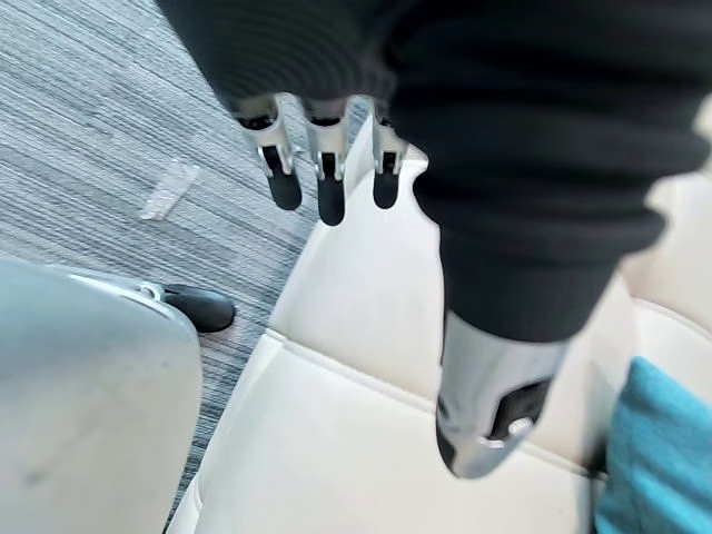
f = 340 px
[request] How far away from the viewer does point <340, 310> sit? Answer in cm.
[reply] 33.2
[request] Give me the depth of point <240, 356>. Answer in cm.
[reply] 58.1
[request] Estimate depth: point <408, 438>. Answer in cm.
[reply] 26.6
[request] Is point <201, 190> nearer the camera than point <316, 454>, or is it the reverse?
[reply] point <316, 454>
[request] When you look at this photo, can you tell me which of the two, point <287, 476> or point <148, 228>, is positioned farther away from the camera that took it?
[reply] point <148, 228>
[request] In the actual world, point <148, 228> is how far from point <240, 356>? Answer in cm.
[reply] 25.8
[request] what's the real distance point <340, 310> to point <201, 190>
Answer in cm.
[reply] 40.6
